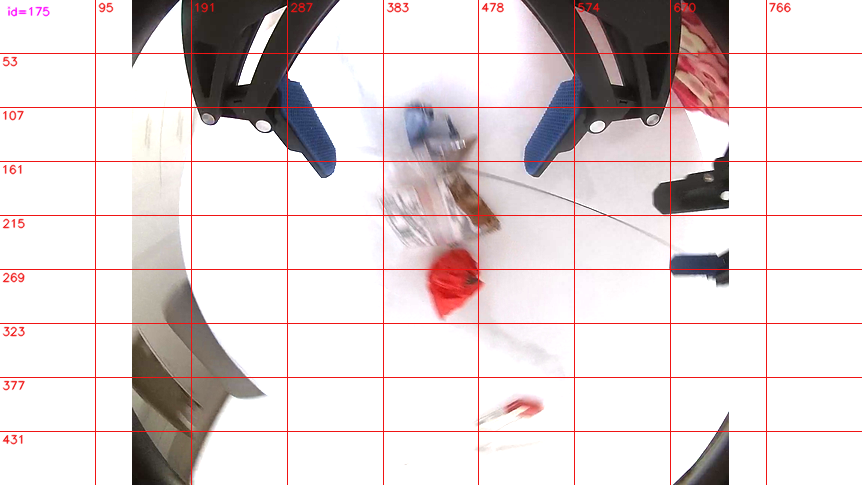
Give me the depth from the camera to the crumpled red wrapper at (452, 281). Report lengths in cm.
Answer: Depth: 20.5 centimetres.
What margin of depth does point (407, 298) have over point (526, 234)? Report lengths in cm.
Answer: 4.0 centimetres.
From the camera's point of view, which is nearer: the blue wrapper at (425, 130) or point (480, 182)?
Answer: Should be the blue wrapper at (425, 130).
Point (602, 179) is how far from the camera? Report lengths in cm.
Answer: Around 18.9 centimetres.
